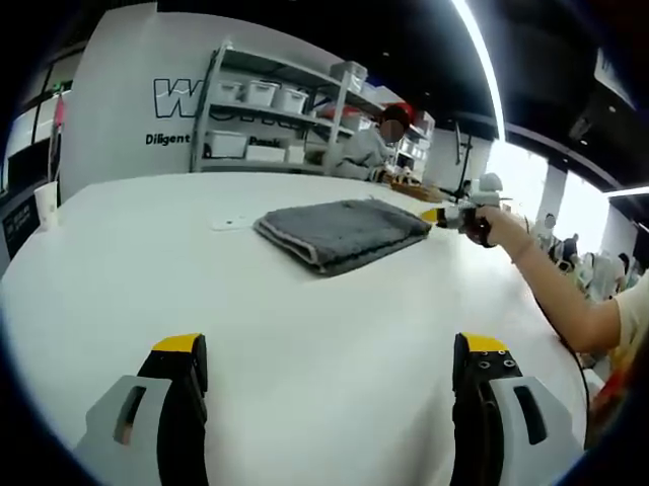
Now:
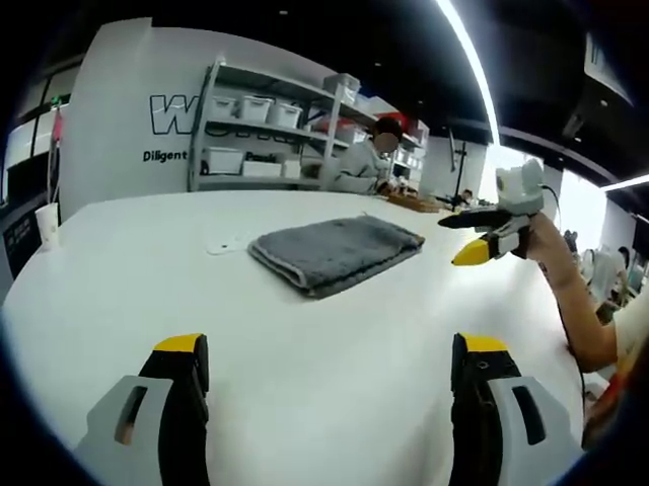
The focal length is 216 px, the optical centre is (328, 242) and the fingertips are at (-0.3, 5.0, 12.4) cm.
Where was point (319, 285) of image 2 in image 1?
[330, 263]
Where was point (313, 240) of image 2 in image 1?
[322, 219]
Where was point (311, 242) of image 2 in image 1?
[320, 220]
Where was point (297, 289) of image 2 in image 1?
[307, 265]
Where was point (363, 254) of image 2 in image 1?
[373, 235]
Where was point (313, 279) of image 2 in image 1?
[324, 256]
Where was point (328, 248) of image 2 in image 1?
[337, 227]
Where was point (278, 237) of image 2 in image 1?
[286, 214]
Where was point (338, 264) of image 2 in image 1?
[349, 242]
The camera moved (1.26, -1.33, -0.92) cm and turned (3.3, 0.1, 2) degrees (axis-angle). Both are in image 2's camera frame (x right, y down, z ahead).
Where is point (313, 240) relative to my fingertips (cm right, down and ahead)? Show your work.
In image 1: (322, 219)
Lens distortion: small
Corrected for the turn = (322, 219) rotated by (-3.3, -0.1, -2) degrees = (321, 232)
Disparity in x = 321 - 313 = 8 px, too small to triangulate
Depth by eye ≈ 33.9 cm
Right of the camera ≈ -2.2 cm
Down from the camera ≈ -0.4 cm
From the fingertips = (right, down, depth) - fingertips = (-2.2, -0.4, 33.9) - (-0.3, 5.0, 12.4) = (-1.9, -5.4, 21.5) cm
Between the fingers? no
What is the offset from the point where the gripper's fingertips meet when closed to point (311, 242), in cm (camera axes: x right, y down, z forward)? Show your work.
In image 1: (320, 220)
Lens distortion: small
Corrected for the turn = (320, 220) rotated by (-3.3, -0.1, -2) degrees = (319, 233)
Disparity in y = 233 - 242 = -9 px, too small to triangulate
Depth by eye ≈ 33.1 cm
Right of the camera = (x - centre x) × depth / focal length = (311 - 328) × 33.1 / 216 = -2.6 cm
Down from the camera = (y - centre y) × depth / focal length = (242 - 242) × 33.1 / 216 = 0.0 cm
From the fingertips = (right, down, depth) - fingertips = (-2.6, 0.0, 33.1) - (-0.3, 5.0, 12.4) = (-2.3, -5.0, 20.7) cm
Between the fingers? no
